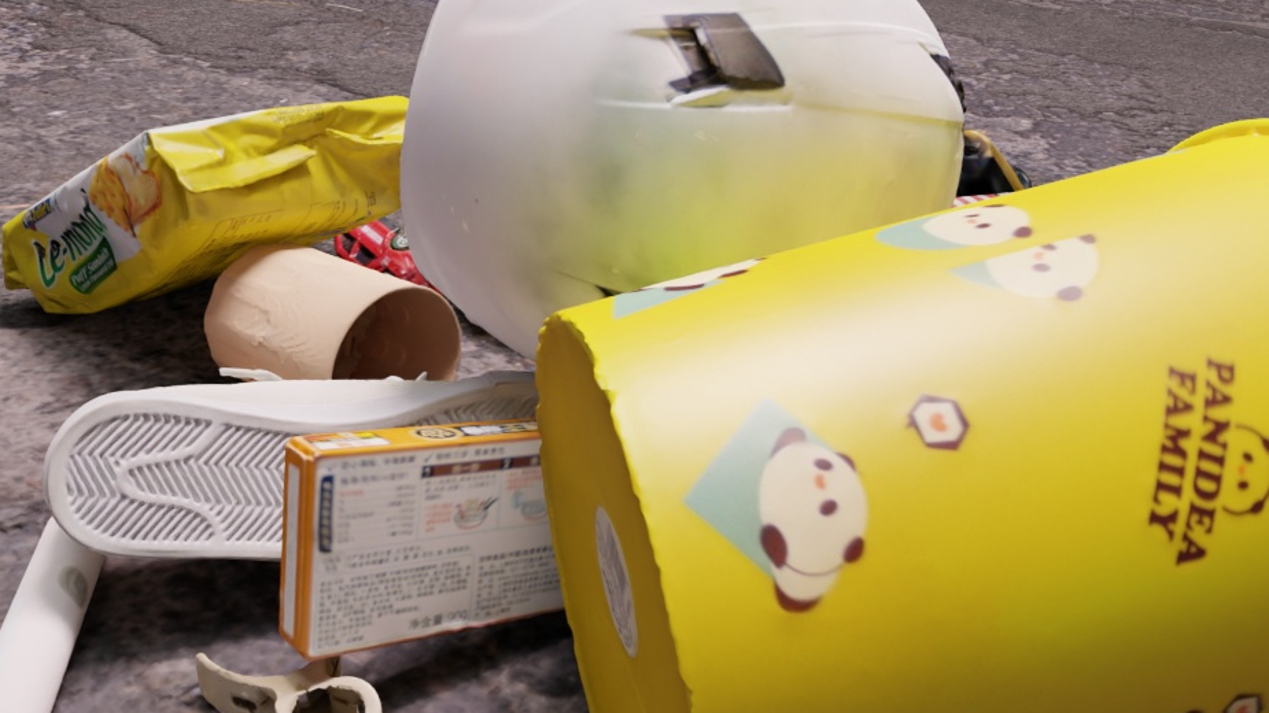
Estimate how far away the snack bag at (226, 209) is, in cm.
70.7
